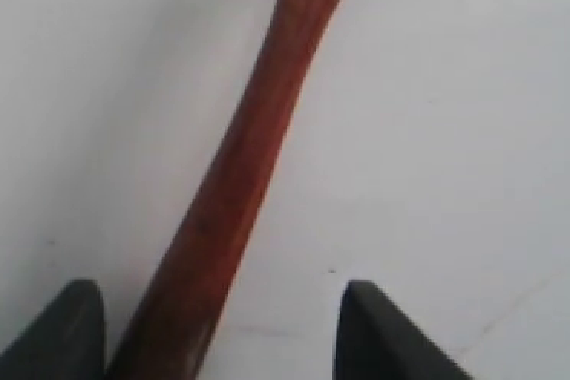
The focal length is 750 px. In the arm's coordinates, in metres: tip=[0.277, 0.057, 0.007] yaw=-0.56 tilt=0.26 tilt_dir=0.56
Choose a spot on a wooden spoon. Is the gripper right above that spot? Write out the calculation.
Wooden spoon: at (248, 176)
Where the gripper would land: (213, 304)
Gap right in the picture: about 0.003 m
Gap up in the picture: about 0.027 m
Picture right, in the arm's axes = (cos(yaw), sin(yaw)) = (cos(-0.56), sin(-0.56)) = (0.847, -0.531)
Picture up, in the arm's axes = (-sin(yaw), cos(yaw)) = (0.531, 0.847)
Move = gap right * picture right + gap up * picture up = 0.003 * (0.847, -0.531) + 0.027 * (0.531, 0.847) = (0.017, 0.021) m
Target = tip + move = (0.277, 0.057) + (0.017, 0.021) = (0.294, 0.078) m
Length of the move = sqrt(0.017^2 + 0.021^2) = 0.027 m
Lined up (within 0.02 m)? 0.027 >= 0.02, so no
